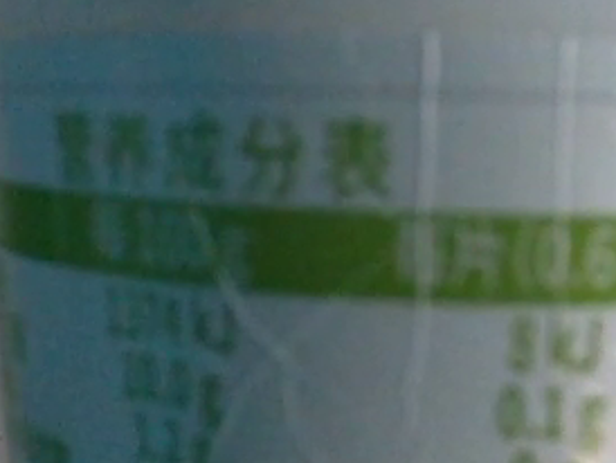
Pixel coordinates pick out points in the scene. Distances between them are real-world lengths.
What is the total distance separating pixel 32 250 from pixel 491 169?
0.025m

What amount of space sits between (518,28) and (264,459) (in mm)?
22

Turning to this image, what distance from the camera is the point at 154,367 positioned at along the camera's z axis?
0.142ft

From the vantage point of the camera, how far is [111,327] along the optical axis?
0.044 metres

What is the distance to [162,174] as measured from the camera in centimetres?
4.2

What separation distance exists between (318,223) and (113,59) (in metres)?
0.013

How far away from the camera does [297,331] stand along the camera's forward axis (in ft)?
0.130

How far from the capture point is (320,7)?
39 millimetres

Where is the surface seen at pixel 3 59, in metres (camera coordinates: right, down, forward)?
(-0.016, -0.009, 0.049)

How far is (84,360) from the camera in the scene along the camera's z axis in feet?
0.150

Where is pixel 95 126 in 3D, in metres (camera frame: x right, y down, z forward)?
(-0.010, -0.005, 0.044)

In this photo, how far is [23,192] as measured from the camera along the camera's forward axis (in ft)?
0.158

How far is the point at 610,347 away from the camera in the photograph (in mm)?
37

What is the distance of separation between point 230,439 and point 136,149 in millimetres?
14

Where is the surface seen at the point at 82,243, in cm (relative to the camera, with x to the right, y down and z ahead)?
(-1.1, 0.1, 4.5)

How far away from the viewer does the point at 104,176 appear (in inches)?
1.74
